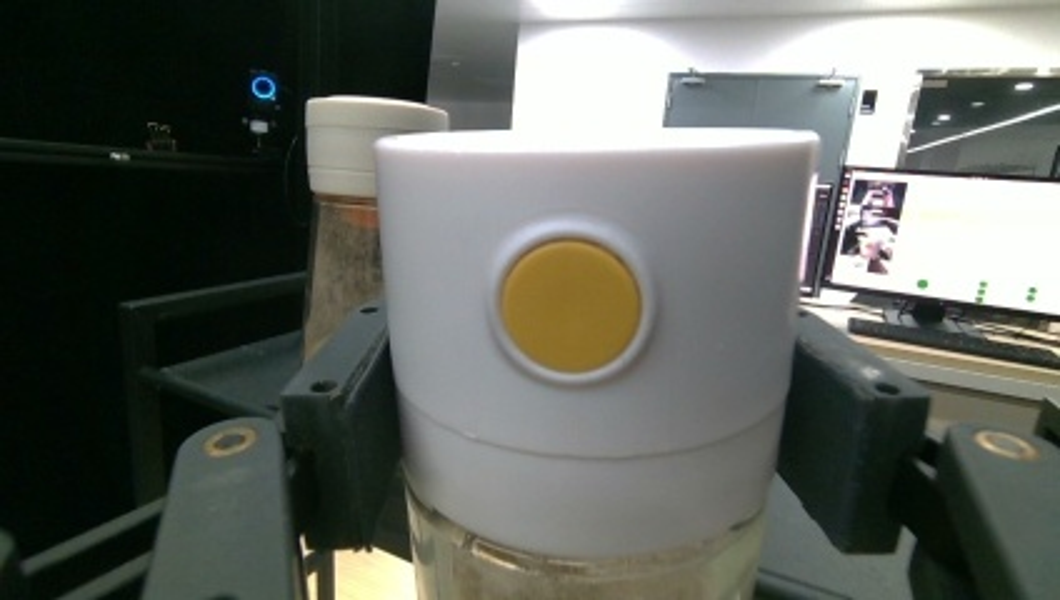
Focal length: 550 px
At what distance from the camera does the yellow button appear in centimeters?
5.1 centimeters
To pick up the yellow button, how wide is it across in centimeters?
1.3 centimeters
